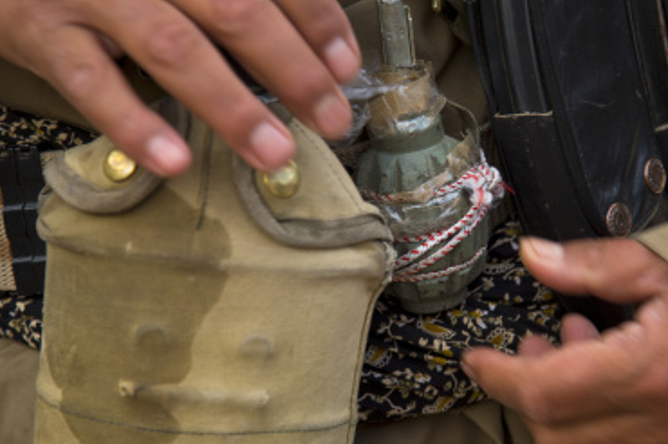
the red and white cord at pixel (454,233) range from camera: 24 in
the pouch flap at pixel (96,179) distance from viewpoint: 22 in
